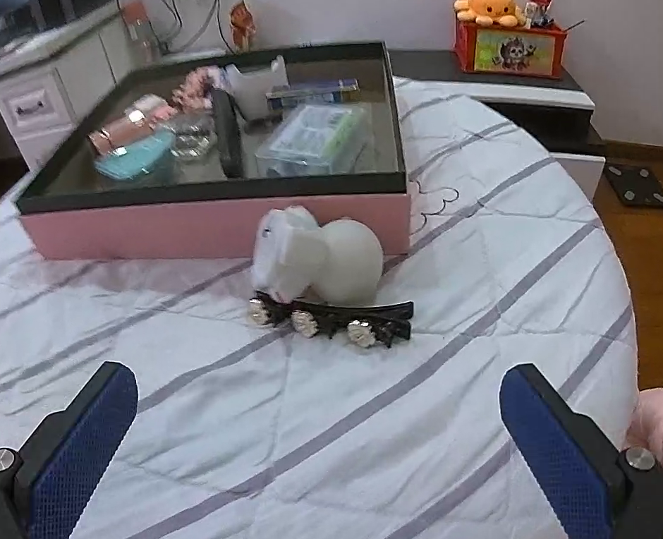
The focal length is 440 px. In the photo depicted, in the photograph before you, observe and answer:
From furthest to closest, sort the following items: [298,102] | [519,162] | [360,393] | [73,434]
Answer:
[298,102] > [519,162] > [360,393] > [73,434]

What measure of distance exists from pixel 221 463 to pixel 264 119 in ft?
0.989

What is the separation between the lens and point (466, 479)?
169 millimetres

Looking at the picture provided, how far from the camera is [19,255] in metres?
0.297

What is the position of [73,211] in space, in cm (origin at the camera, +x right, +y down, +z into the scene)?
(-17.6, -3.8, 25.8)

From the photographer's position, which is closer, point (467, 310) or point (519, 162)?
point (467, 310)

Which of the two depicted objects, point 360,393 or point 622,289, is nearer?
point 360,393

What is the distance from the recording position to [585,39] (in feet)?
3.934

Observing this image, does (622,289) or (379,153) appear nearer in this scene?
(622,289)

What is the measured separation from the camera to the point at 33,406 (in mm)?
204

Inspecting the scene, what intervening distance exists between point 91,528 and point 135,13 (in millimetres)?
1514

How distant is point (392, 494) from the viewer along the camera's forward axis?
0.169 meters

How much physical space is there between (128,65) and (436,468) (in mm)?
1530

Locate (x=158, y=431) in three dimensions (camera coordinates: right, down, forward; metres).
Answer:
(-0.086, 0.083, 0.197)

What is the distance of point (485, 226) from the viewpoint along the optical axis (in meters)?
0.276

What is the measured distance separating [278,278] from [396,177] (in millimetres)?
85

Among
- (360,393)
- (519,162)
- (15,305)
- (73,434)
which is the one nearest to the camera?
(73,434)

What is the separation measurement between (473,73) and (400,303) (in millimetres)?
1180

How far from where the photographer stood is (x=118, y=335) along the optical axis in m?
0.240

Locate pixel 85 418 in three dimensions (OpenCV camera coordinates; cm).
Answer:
(-5.2, 3.3, 7.9)

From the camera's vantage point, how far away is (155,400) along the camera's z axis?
0.689 ft

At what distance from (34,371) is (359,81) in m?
0.382

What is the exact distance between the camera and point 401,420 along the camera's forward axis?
19.3 cm
